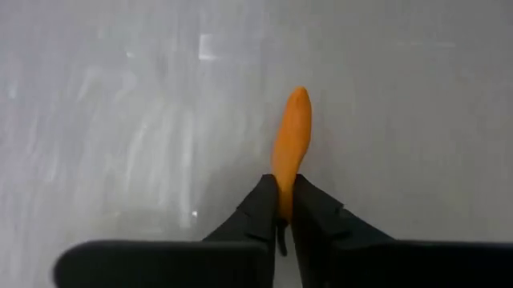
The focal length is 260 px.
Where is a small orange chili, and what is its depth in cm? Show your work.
Position in the image: (292, 131)
Edges: (273, 149), (303, 156)
Size in pixels = sqrt((303 - 273)^2 + (156 - 149)^2) = 31 px
Real size: about 1.3 cm
Depth = focal length * real size / size in pixels = 260 * 1.3 / 31 = 10.9 cm
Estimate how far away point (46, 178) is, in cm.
10.6
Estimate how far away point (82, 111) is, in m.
0.11
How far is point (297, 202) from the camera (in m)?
0.09
